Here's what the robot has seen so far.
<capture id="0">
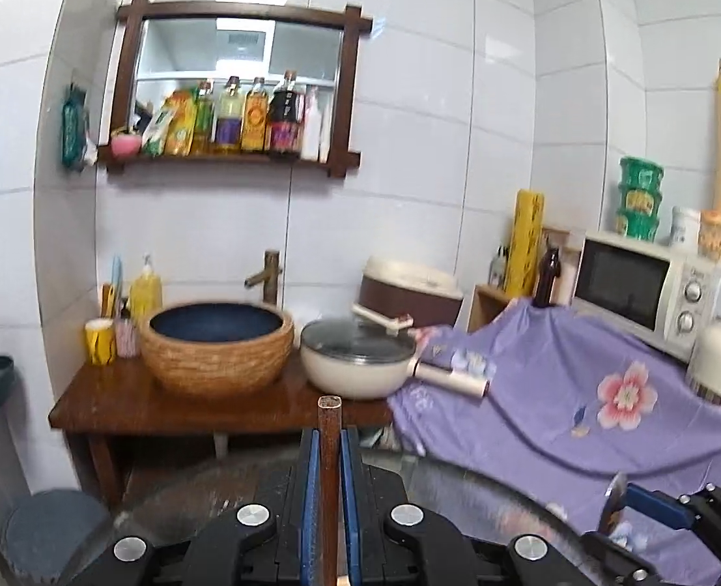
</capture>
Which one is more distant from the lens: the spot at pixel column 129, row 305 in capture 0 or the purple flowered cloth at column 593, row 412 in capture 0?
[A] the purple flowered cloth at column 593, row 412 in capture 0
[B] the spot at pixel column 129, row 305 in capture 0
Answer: B
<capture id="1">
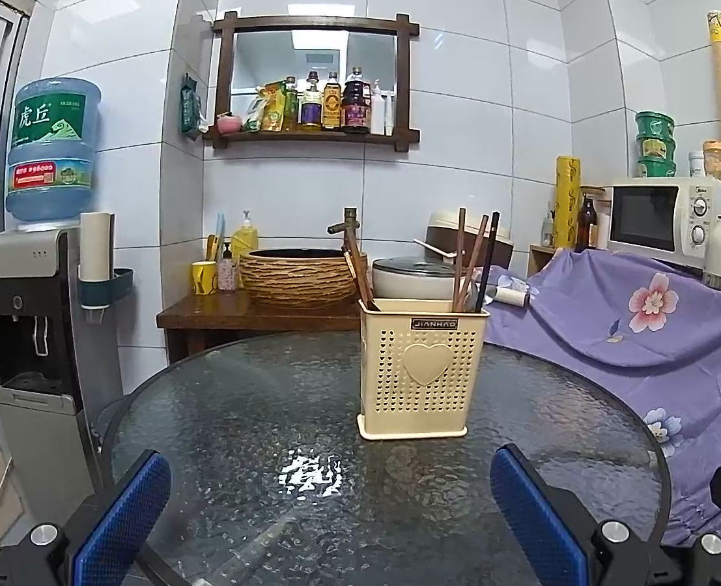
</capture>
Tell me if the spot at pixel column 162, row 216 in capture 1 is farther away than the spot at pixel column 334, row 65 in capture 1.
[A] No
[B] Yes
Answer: A
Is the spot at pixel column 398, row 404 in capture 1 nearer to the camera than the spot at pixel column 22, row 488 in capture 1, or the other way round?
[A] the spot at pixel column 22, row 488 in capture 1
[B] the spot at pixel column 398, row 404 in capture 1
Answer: B
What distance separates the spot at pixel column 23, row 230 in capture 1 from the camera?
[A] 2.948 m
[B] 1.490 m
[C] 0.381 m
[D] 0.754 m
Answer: D
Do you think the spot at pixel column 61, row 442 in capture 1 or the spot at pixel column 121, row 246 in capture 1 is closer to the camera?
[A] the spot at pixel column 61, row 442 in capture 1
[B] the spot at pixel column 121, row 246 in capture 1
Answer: A
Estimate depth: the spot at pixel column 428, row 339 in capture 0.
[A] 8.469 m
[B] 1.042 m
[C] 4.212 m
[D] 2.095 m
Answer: B
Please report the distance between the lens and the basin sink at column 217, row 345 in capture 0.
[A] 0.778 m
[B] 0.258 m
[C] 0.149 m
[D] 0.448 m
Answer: A
